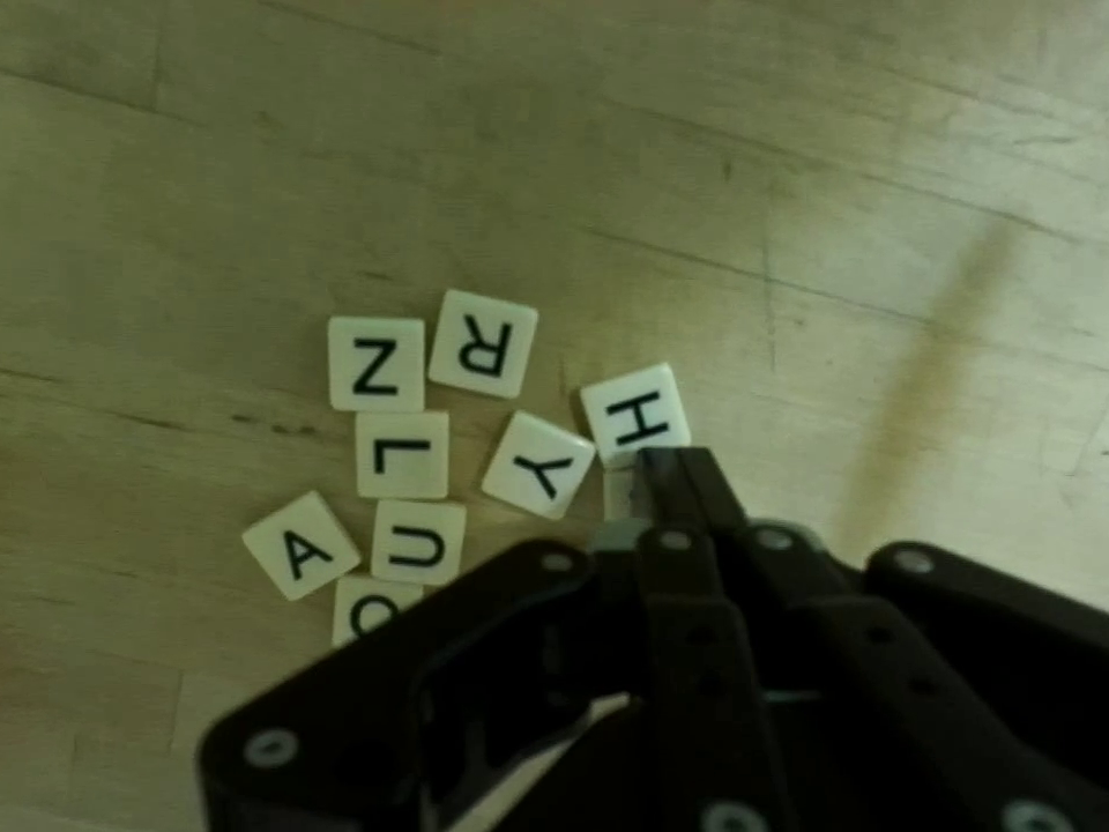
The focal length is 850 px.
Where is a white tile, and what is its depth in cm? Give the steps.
Location: (488, 327)
Edges: (435, 334), (529, 355)
Size in pixels = √((529 − 435)² + (355 − 334)²) = 96 px
Real size ≈ 1.9 cm
Distance = focal length × real size ÷ size in pixels = 850 × 1.9 ÷ 96 = 16.8 cm
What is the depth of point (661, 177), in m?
0.162
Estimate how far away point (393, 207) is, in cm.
16.2
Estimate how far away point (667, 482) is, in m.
0.150
